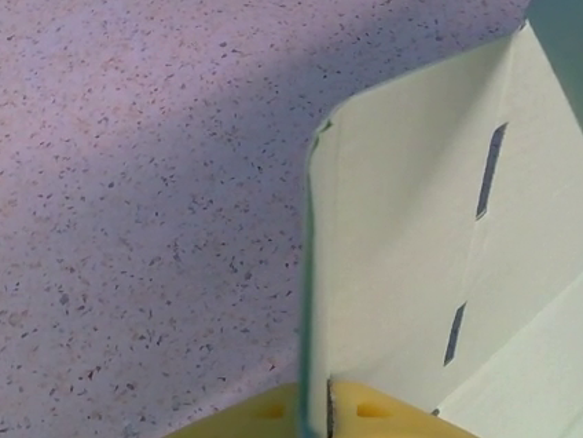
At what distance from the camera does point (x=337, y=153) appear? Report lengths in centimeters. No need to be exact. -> 7 centimeters
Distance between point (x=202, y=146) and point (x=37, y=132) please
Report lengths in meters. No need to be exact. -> 0.09 meters
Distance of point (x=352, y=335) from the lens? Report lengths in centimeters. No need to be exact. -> 9 centimeters
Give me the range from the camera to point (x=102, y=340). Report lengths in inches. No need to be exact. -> 9 inches
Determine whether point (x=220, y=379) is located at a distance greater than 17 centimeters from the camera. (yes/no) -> yes
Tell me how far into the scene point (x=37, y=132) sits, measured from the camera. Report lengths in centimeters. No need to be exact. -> 30 centimeters
